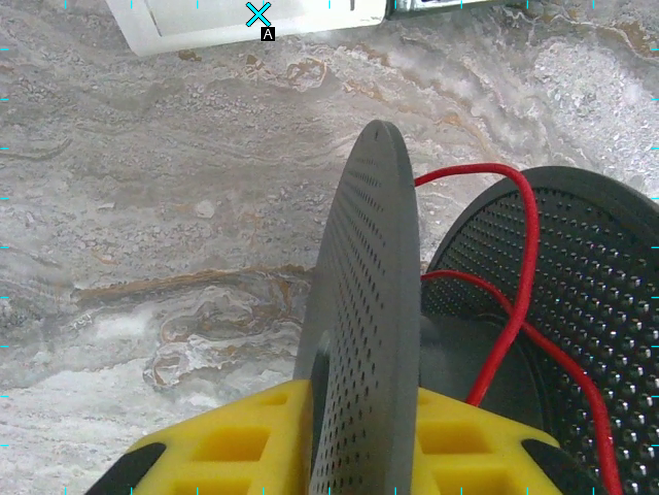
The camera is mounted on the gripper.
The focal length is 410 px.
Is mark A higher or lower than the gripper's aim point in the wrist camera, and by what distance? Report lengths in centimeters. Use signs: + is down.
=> -8.9
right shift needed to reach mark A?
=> No
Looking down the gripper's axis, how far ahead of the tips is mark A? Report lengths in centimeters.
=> 14.1
